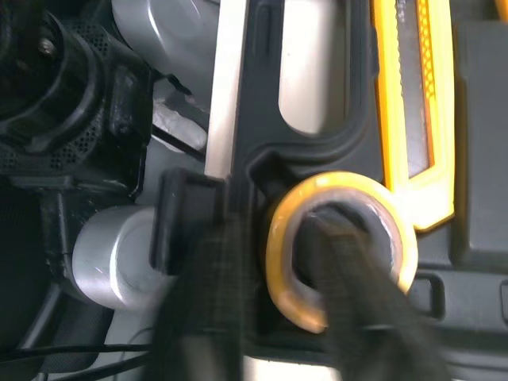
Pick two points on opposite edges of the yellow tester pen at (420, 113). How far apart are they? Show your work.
True size ≈ 2.6 cm
Opposite edges: (380, 116), (453, 112)
Size in the image = sqrt((453 - 380)^2 + (116 - 112)^2) = 73 px
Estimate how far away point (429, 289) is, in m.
0.111
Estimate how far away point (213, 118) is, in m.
0.136
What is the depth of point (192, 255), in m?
0.073
